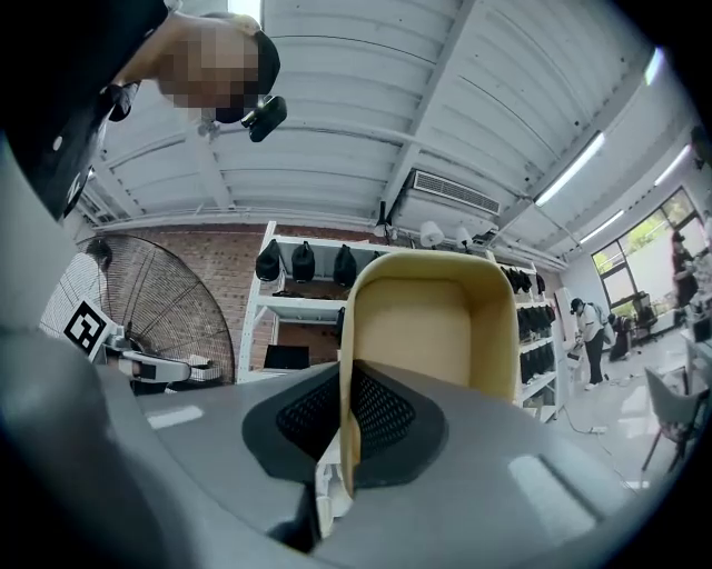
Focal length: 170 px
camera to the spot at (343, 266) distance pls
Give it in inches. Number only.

37.2

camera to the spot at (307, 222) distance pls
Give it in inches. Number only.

73.4

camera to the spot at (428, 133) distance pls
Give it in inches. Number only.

41.0

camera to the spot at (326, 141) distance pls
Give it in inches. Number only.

50.8

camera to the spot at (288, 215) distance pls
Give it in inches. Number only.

68.8

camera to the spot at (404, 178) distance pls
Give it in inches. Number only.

57.6

